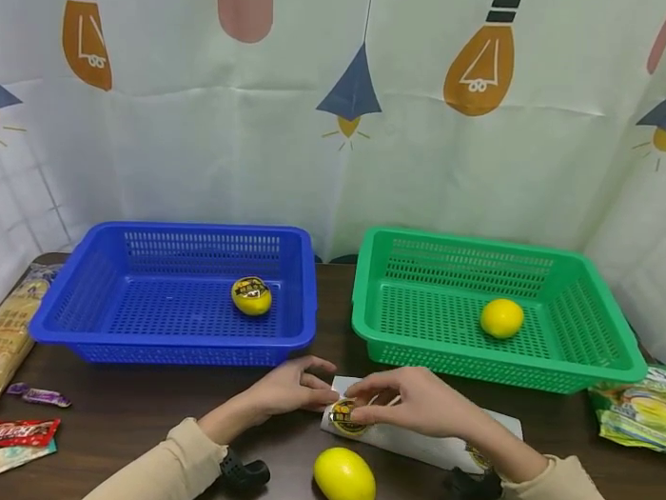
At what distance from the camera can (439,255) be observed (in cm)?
76.1

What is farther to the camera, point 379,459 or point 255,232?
point 255,232

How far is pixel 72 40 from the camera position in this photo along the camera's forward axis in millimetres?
593

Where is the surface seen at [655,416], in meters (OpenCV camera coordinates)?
(0.399, 0.231, 0.578)

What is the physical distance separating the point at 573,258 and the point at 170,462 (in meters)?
0.650

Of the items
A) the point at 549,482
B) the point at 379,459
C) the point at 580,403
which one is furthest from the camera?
the point at 580,403

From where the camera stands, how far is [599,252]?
88.1cm

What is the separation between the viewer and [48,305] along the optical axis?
523 mm

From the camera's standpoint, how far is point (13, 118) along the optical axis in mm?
622

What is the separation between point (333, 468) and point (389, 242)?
40.3cm

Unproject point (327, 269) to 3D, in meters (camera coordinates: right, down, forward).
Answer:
(-0.011, 0.039, 0.808)

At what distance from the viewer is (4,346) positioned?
21.47 inches

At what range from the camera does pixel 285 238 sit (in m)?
0.726

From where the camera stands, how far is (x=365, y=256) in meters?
0.673

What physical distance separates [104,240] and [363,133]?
0.447m

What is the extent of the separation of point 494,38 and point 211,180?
1.518 ft

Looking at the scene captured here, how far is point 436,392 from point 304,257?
0.298 meters

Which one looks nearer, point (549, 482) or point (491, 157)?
point (549, 482)

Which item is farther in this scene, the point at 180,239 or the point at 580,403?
the point at 180,239

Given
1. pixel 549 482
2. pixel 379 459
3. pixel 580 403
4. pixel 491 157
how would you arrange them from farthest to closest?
pixel 491 157
pixel 580 403
pixel 379 459
pixel 549 482

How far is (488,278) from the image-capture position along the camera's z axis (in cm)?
77.5

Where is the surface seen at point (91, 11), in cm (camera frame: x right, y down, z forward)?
(-30.6, -33.5, 55.3)

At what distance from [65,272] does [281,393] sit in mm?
352
